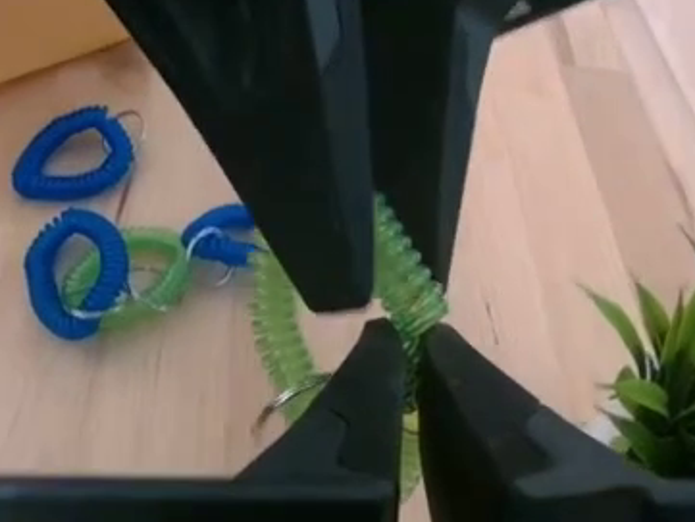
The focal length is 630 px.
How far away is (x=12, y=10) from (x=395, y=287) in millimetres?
253

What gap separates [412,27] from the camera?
12.5cm

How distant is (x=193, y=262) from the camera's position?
26.8 centimetres

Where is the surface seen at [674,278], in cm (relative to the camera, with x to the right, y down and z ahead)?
(16.2, 0.8, 30.9)

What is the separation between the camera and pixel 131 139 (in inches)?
11.83

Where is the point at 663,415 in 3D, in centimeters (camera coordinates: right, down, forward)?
(8.0, 3.9, 15.8)

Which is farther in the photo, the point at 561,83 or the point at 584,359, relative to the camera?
the point at 561,83

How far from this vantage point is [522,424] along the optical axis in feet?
0.231

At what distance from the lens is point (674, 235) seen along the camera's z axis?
1.062ft

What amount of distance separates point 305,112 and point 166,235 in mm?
187

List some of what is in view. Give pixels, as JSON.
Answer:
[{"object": "green ring", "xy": [143, 284]}]

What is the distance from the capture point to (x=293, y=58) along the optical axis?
0.093 m

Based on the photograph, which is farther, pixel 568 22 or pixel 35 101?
pixel 568 22

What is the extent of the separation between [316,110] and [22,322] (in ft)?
0.650

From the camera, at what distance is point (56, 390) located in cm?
23.1

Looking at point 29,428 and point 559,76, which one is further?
point 559,76

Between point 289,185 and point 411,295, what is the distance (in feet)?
0.090

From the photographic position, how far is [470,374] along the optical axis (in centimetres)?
8.4
